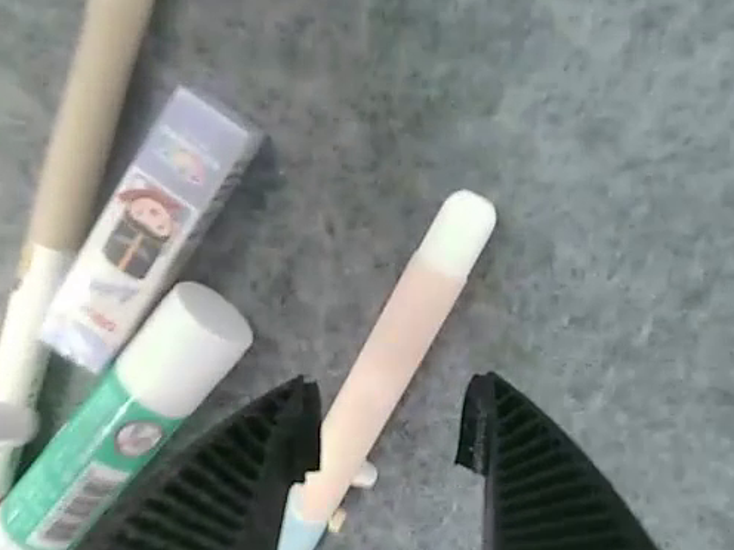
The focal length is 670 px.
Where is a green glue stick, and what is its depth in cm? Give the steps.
Location: (194, 337)
Edges: (75, 414), (141, 466)
Apparent size = sqrt((141 - 75)**2 + (466 - 414)**2) = 84 px
Actual size ~ 1.8 cm
Depth = focal length * actual size / apparent size = 670 * 1.8 / 84 = 14.4 cm
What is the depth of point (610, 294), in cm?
13.7
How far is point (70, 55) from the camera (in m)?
0.13
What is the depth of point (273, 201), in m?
0.14
